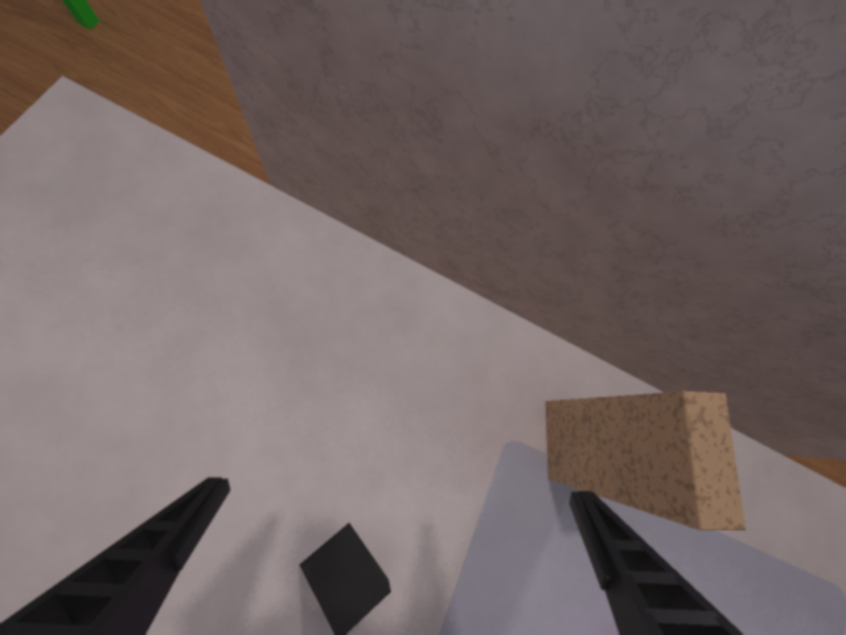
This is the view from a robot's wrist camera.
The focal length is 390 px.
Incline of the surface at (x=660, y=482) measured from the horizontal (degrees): 90
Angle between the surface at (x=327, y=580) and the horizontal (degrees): 23
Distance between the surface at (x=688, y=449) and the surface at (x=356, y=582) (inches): 10.4
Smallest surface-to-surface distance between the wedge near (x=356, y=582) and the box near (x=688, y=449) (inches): 6.7
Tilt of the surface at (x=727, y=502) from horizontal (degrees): 0
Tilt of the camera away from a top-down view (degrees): 17
